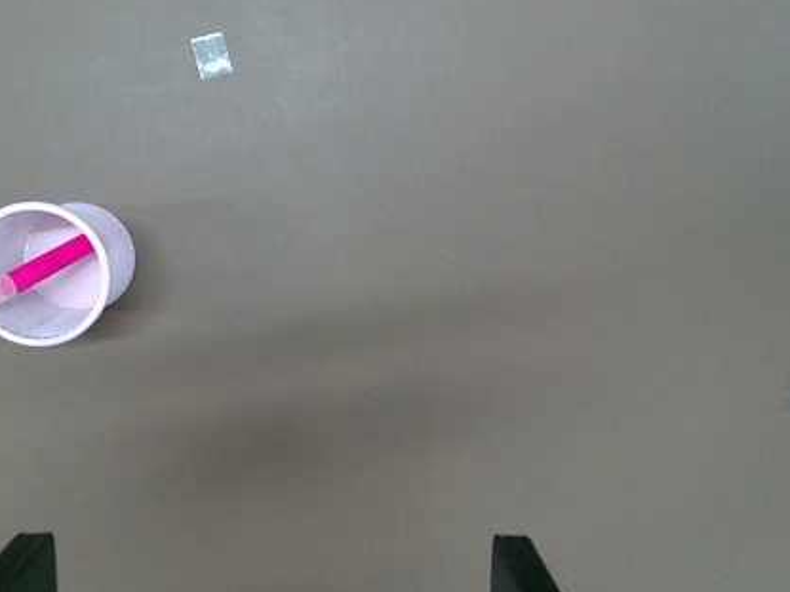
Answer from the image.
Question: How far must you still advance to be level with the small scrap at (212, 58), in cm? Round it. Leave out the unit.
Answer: 38

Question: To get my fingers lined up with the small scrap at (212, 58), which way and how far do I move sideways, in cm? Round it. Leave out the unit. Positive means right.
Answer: -7

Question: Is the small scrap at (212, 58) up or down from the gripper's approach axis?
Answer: up

